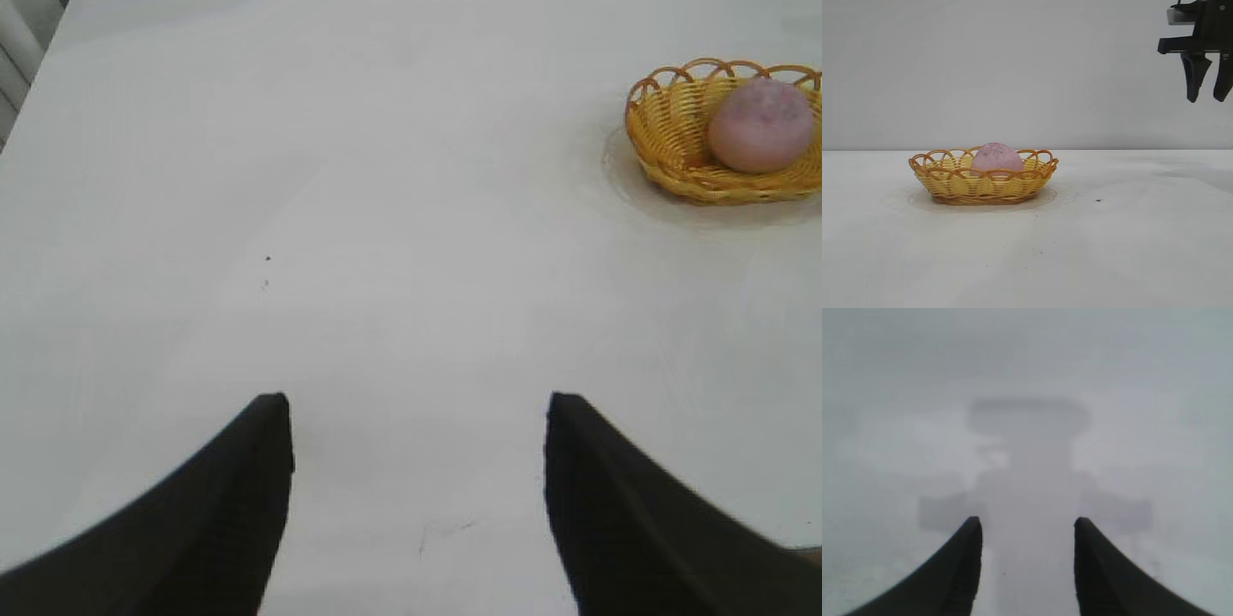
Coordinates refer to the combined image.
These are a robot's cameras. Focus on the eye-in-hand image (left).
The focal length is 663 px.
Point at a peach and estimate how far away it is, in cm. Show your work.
Location: (760, 125)
Endpoints: (760, 77), (760, 172)
Size in the image = 172 − 77 = 95 px
True size ≈ 5.8 cm
Depth = focal length × true size / size in the image = 663 × 5.8 / 95 = 40.5 cm
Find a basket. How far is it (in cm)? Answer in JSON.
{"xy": [669, 160], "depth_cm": 42.3}
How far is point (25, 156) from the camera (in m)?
0.465
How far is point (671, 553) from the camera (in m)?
0.072
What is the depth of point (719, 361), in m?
0.354
